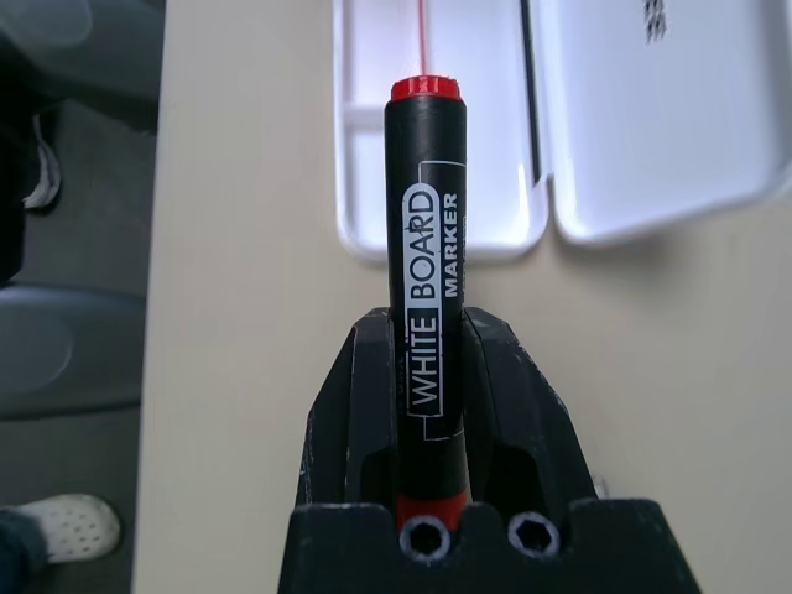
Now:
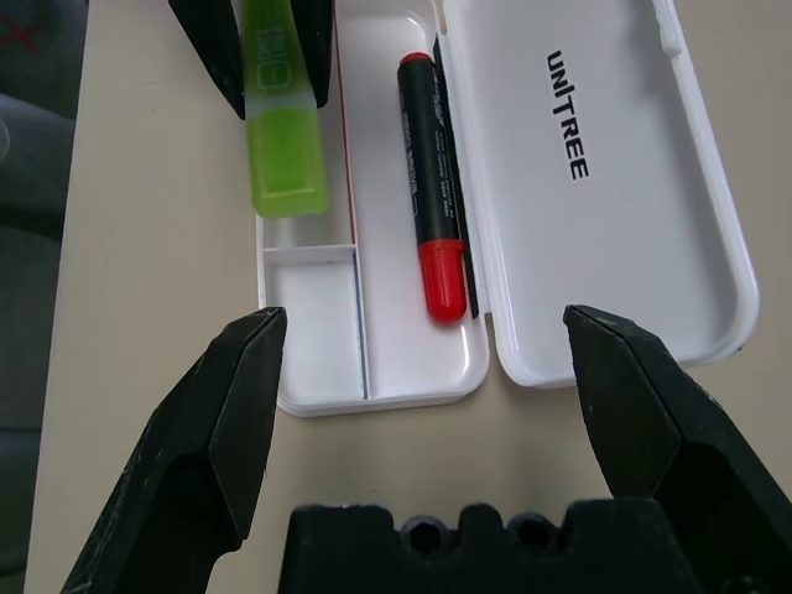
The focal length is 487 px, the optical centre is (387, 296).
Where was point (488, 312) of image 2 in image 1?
[550, 174]
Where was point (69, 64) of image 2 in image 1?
out of view
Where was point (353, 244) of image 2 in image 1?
hidden
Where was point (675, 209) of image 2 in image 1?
[746, 54]
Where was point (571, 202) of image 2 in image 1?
[640, 60]
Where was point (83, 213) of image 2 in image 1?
[181, 76]
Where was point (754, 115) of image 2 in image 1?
out of view
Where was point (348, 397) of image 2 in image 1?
hidden
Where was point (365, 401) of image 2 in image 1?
hidden
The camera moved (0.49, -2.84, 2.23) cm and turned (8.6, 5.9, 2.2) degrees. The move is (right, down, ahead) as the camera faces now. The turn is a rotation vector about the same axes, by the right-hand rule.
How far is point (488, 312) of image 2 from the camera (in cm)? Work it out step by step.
Match in image 1: (550, 174)
Lens distortion: small
Without the rotation = (550, 174) rotated by (-8.6, -5.9, -2.2) degrees = (489, 247)
Parallax in y = 247 - 312 = -65 px
Pixels from centre = 247 - 296 = -49 px
Depth = (focal length * move down - pixels from centre * move ahead) / parallax = (487 * (-2.84) - (-49) * 2.23) / (-65) = (-1383.08 - (-109.27)) / (-65) = -1273.81 / (-65) = 19.6 cm
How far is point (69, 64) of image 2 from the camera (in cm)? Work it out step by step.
Match in image 1: out of view, so can't triangulate
Estimated depth: about 102.9 cm
